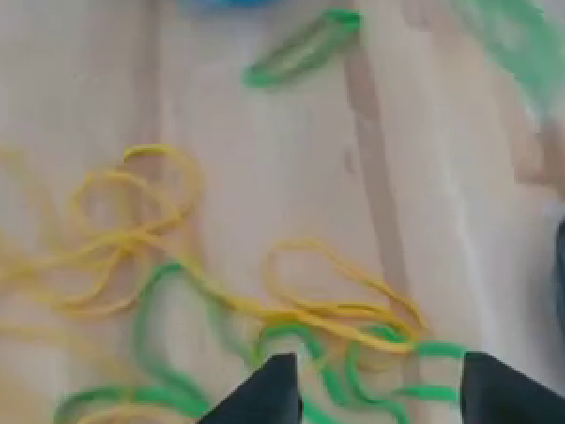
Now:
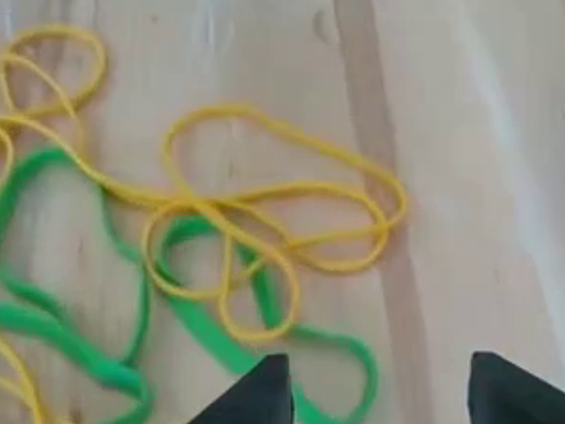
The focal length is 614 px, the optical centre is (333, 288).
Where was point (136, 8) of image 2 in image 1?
[213, 132]
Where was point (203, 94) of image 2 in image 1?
[273, 217]
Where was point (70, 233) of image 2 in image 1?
[194, 330]
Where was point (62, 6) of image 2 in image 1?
[154, 125]
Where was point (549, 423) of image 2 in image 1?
on the gripper
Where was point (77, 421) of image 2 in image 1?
out of view
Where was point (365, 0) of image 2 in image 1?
[380, 143]
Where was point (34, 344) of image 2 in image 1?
[183, 415]
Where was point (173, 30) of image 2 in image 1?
[245, 157]
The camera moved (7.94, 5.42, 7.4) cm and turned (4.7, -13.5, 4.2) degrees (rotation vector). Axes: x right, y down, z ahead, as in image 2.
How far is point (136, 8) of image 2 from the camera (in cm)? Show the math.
Match in image 1: (213, 132)
Lens distortion: small
Without the rotation = (213, 132) rotated by (-4.7, 13.5, -4.2) degrees = (351, 191)
Parallax in x = 351 - 136 = 215 px
Pixels from centre = 351 - 333 = 18 px
Depth = (focal length × move right - pixels from centre × move ahead) / parallax = (614 × 7.94 - 18 × 7.4) / 215 = (4875.16 - 133.2) / 215 = 4741.96 / 215 = 22.1 cm
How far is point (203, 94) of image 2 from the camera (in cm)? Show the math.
Match in image 1: (273, 217)
Lens distortion: small
Without the rotation = (273, 217) rotated by (-4.7, 13.5, -4.2) degrees = (415, 267)
Parallax in x = 415 - 203 = 212 px
Pixels from centre = 415 - 333 = 82 px
Depth = (focal length × move right - pixels from centre × move ahead) / parallax = (614 × 7.94 - 82 × 7.4) / 212 = (4875.16 - 606.8) / 212 = 4268.36 / 212 = 20.1 cm
